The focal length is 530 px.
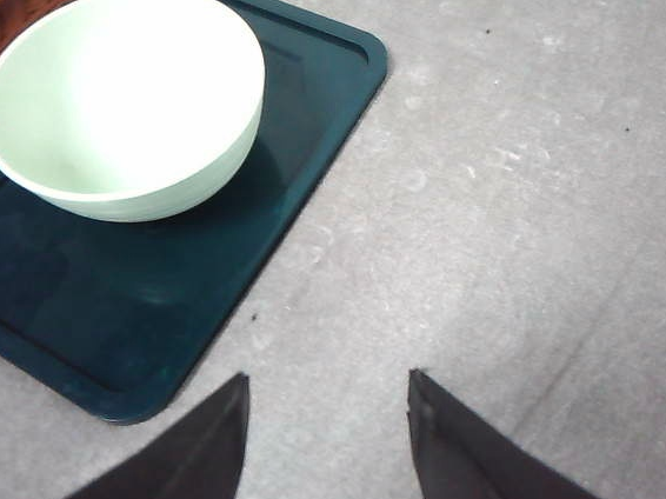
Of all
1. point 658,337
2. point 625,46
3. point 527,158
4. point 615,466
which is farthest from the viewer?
point 625,46

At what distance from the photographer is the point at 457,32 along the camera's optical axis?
0.35 meters

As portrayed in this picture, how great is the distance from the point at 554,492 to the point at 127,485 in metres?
0.06

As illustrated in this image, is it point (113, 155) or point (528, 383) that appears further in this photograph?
point (113, 155)

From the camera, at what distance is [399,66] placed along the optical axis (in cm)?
33.8

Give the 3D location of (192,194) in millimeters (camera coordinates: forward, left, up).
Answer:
(238, 63, 24)

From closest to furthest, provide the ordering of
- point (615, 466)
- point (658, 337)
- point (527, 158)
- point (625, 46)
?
point (615, 466), point (658, 337), point (527, 158), point (625, 46)

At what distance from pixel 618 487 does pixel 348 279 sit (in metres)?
0.15

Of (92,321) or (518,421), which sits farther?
(92,321)

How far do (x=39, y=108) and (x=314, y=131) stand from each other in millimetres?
144

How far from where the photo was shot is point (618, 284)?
268 millimetres

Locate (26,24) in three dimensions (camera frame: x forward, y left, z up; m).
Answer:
(0.337, 0.193, 0.142)

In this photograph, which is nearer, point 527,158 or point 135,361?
point 135,361

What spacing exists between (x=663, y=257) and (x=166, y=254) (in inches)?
10.02

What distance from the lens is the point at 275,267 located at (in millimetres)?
275

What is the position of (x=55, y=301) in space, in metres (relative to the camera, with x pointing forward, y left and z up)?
(0.264, 0.138, -0.026)

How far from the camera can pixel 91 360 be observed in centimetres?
25.0

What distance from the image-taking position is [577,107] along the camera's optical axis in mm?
320

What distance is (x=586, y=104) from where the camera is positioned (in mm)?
321

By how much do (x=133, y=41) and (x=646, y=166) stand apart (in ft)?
0.96

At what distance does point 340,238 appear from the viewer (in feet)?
0.93

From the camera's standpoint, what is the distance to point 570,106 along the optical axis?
0.32 m

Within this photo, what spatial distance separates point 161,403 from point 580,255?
8.55 inches
